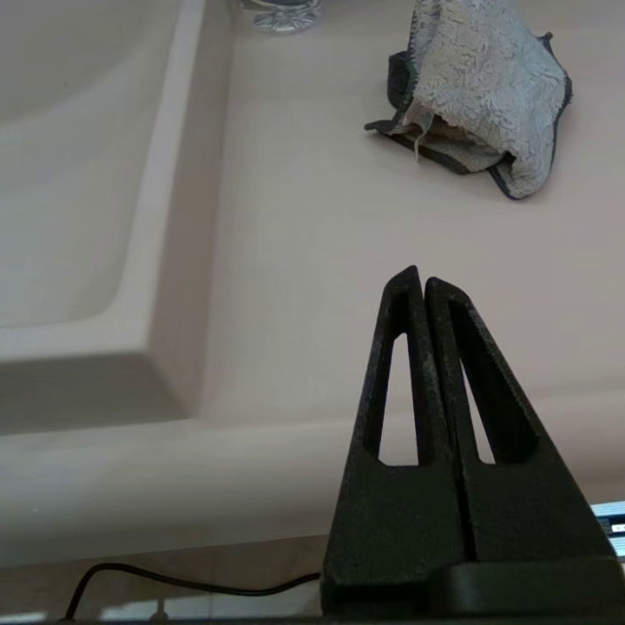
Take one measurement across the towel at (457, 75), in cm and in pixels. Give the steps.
Physical span ≈ 9.5 cm
Endpoints: (403, 51), (558, 122)
Apparent span = sqrt((558 - 403)^2 + (122 - 51)^2) = 170 px
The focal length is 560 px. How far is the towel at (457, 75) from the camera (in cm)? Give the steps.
Distance from the camera = focal length * physical span / apparent span = 560 * 9.5 / 170 = 31.3 cm
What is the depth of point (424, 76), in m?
0.290
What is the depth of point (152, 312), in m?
0.208
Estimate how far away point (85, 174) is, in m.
0.363
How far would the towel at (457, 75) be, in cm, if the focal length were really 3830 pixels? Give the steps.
Distance from the camera = focal length * physical span / apparent span = 3830 * 9.5 / 170 = 214.0 cm
